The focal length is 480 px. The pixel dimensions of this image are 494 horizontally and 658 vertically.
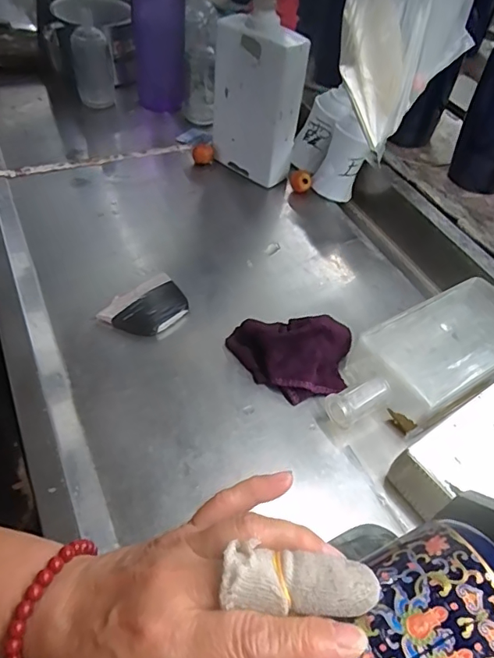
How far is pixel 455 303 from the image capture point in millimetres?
459

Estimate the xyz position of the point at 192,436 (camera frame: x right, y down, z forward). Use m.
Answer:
(-0.044, 0.088, 0.390)

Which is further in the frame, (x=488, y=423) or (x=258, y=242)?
(x=258, y=242)

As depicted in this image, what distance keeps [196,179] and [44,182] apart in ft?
0.632

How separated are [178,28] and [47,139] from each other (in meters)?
0.244

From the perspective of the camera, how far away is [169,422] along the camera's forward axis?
0.396 meters

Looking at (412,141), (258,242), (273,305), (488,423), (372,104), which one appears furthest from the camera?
(412,141)

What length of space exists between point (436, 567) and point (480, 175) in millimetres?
542

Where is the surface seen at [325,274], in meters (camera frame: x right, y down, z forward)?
(0.088, -0.061, 0.538)

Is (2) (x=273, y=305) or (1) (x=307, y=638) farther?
(2) (x=273, y=305)

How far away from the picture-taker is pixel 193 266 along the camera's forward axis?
52.3cm

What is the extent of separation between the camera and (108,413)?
397 millimetres

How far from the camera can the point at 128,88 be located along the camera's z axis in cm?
79.5

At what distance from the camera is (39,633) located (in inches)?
8.58

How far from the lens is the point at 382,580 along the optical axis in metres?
0.215

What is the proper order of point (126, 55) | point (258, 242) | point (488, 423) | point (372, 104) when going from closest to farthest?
point (488, 423) → point (372, 104) → point (258, 242) → point (126, 55)

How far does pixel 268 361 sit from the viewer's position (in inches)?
16.38

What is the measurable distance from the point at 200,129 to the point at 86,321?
39.3 centimetres

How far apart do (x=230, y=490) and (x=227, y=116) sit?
50.7 centimetres

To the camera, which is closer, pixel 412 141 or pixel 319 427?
pixel 319 427

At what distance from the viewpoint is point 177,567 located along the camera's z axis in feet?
0.693

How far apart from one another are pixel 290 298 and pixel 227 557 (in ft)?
1.099

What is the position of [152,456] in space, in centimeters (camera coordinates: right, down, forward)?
(-7.4, 10.0, 37.6)
